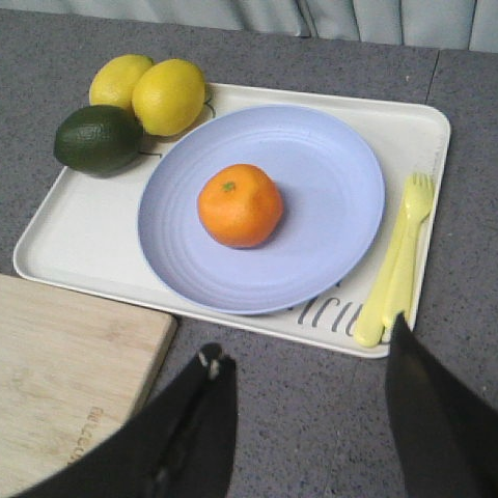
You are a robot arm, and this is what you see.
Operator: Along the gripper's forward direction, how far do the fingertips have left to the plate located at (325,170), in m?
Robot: 0.399 m
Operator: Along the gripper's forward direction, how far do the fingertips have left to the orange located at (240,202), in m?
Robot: 0.306 m
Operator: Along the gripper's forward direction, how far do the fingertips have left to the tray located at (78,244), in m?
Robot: 0.366 m
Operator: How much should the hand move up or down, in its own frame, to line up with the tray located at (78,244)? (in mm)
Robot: Down 111 mm
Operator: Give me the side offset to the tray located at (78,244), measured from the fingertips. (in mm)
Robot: Left 219 mm
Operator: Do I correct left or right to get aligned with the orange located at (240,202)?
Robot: Left
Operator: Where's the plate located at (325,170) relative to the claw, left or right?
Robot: Right
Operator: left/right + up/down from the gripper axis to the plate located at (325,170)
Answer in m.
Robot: Right 0.021 m, down 0.045 m
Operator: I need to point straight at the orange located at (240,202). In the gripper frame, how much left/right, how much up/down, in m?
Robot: Left 0.053 m, down 0.051 m
